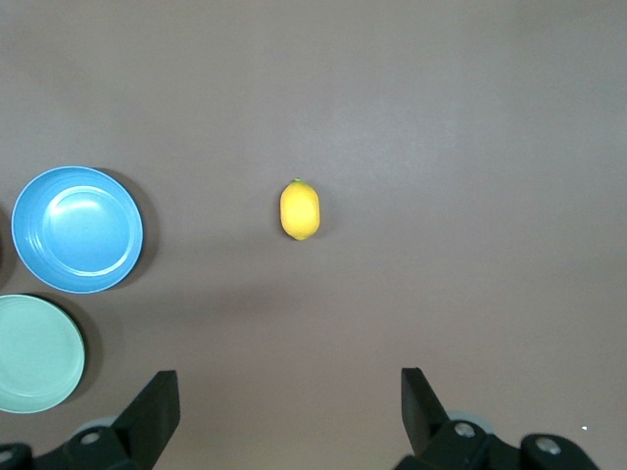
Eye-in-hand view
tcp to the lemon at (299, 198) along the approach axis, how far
39.5cm
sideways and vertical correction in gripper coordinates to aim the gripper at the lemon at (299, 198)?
left by 1.0cm, then up by 7.0cm
